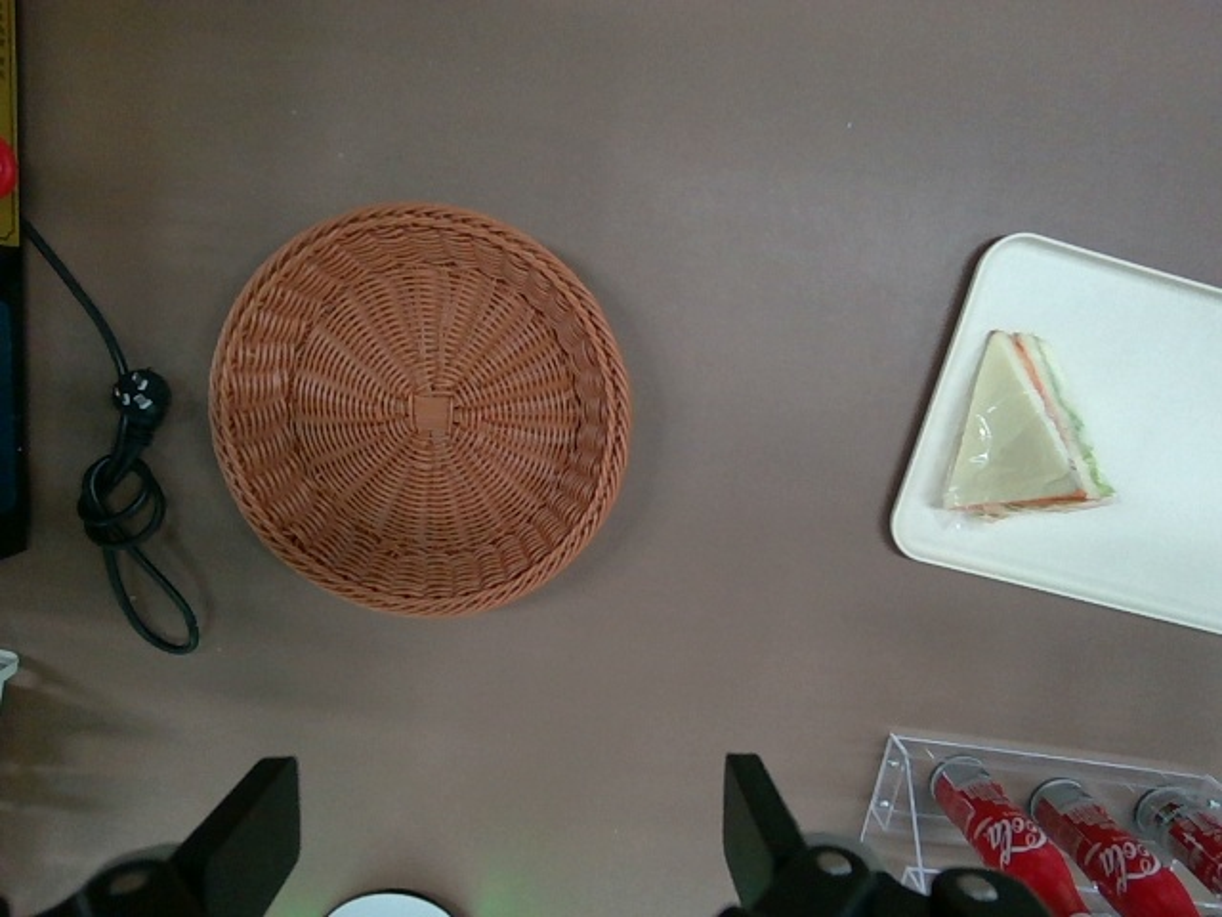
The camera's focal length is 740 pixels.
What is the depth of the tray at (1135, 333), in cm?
58.8
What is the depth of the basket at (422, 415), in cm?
52.1
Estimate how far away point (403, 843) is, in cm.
64.8
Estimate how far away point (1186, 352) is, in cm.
58.3
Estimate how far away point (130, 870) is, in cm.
9.7
